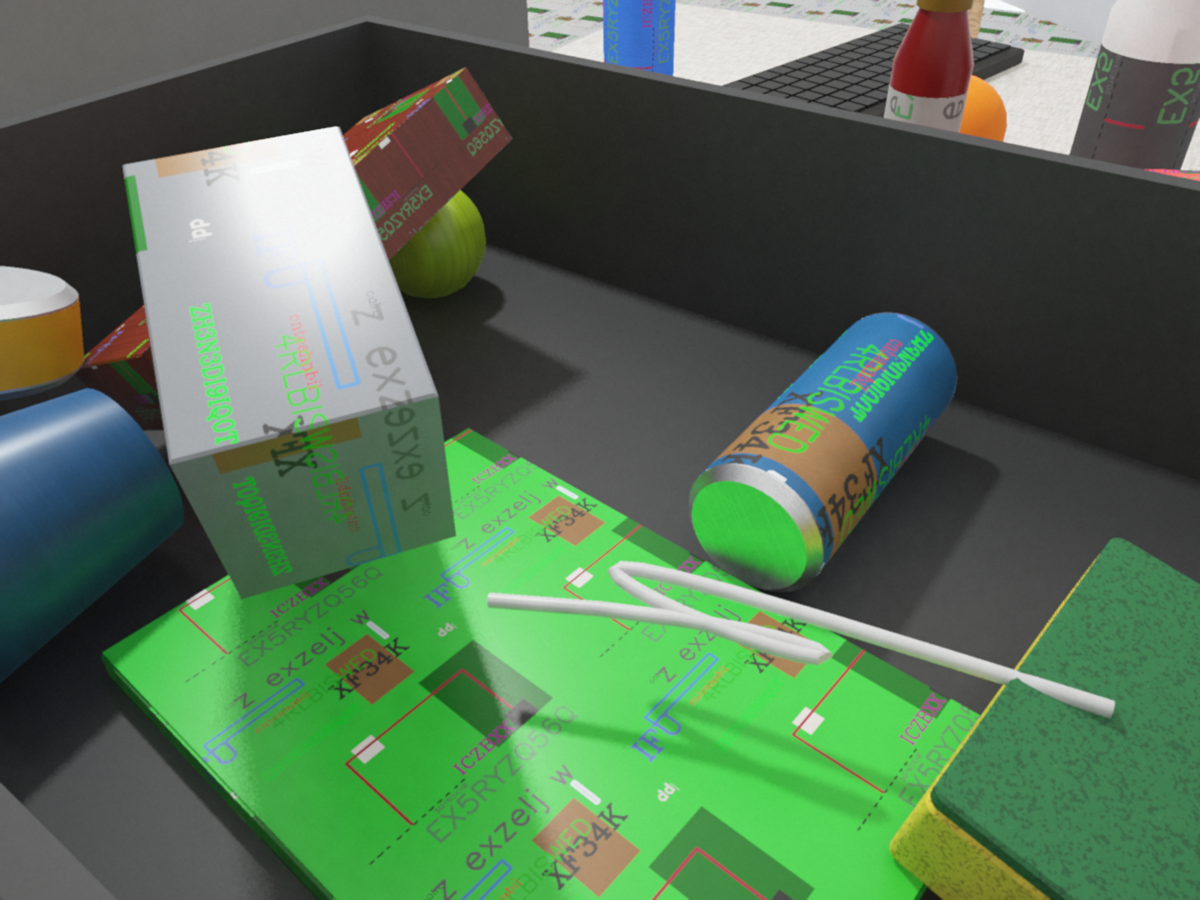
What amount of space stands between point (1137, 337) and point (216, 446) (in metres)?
0.348

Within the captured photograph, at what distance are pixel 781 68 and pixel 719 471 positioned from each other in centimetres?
59.6

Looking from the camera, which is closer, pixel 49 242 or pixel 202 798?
pixel 202 798

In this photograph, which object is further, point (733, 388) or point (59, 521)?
point (733, 388)

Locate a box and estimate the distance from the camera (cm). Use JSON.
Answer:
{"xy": [286, 361], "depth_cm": 24.7}

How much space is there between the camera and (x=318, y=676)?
0.310 m

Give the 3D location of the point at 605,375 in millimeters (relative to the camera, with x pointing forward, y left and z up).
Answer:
(471, -3, 36)

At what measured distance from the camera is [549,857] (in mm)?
260

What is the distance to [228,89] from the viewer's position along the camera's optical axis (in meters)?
0.499

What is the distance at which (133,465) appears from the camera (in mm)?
324

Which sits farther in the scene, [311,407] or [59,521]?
[59,521]

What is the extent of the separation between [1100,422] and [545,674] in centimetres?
26.8

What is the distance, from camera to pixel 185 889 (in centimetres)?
26.8

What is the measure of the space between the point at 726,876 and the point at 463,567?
14.3 centimetres

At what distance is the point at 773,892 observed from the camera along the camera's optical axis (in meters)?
0.252

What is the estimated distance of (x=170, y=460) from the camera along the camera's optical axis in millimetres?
228

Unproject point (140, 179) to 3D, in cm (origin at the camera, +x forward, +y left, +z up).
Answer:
(28.5, 13.5, 8.0)

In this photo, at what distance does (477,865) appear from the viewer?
259mm
